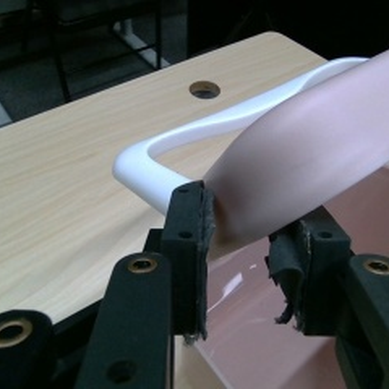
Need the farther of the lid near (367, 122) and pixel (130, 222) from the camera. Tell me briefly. Pixel (130, 222) is deeper.
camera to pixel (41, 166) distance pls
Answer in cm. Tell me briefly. That's 43.8 centimetres.
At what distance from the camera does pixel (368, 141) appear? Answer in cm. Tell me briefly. Depth: 7.9 centimetres.
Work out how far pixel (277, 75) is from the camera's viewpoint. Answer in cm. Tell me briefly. 59.4 centimetres, roughly.
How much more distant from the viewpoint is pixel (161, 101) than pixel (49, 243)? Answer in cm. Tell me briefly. About 16.3 centimetres.
